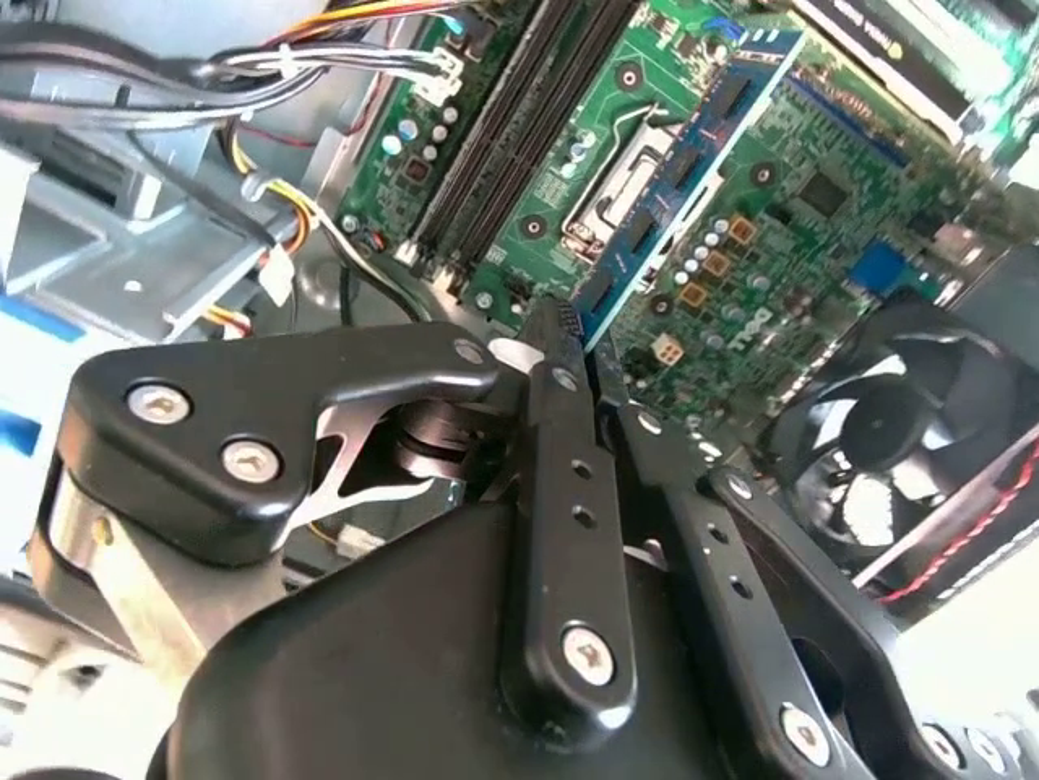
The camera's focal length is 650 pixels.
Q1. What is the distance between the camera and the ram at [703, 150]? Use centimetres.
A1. Approximately 14.5 cm

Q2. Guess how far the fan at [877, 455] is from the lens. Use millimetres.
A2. Approximately 234 mm

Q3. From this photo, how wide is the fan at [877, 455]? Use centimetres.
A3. Approximately 9.3 cm

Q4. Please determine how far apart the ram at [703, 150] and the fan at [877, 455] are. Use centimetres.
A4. Approximately 14.9 cm

